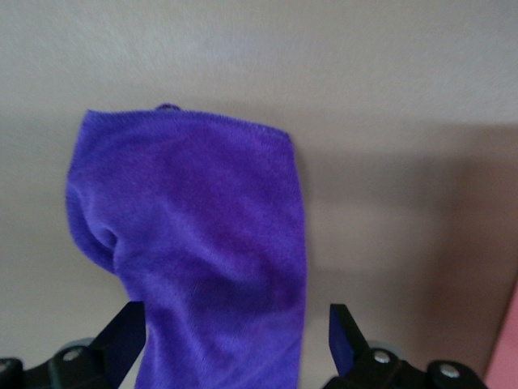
1. If we only count the gripper's forward direction, how far is the cloth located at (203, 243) from the fingertips?
Still 2.2 centimetres.
2. sideways + vertical offset from gripper axis to the cloth
Jog 2.2 centimetres left and 3.0 centimetres up.
